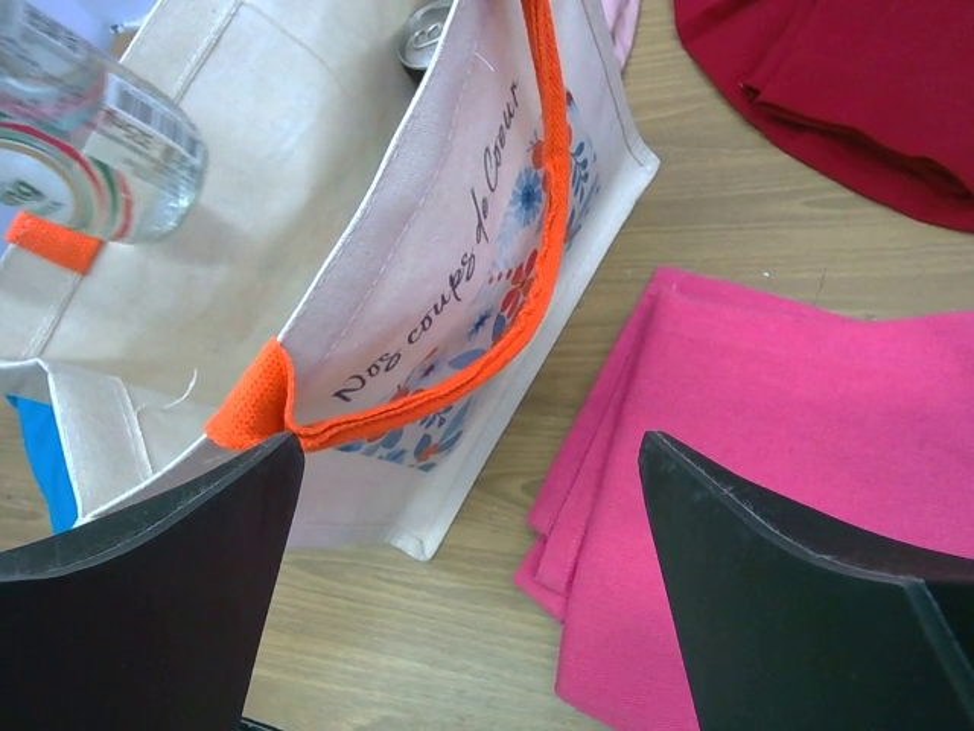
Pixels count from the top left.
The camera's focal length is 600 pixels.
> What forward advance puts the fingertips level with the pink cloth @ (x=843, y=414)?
about 0.112 m
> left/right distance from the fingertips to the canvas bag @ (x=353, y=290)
0.043 m to the left
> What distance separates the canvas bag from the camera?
about 0.215 m
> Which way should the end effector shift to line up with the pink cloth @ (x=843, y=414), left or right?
right
